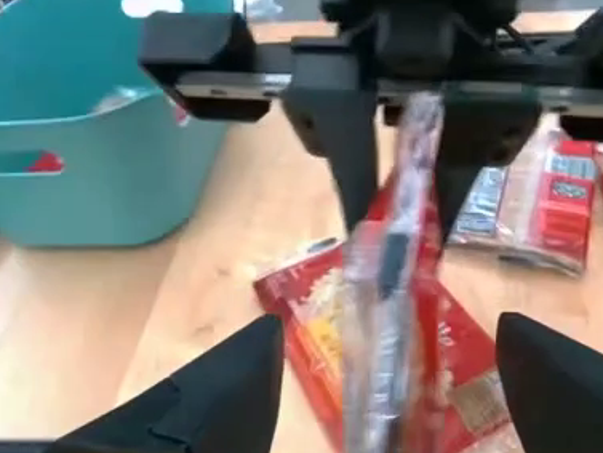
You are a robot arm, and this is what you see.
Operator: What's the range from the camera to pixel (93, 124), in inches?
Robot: 12.4 in
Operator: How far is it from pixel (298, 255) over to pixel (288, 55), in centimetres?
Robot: 19.1 cm
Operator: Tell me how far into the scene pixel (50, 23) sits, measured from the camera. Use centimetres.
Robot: 50.8 cm
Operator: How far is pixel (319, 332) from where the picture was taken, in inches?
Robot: 12.2 in
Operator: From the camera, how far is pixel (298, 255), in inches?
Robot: 14.5 in
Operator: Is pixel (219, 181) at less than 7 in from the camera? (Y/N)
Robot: N
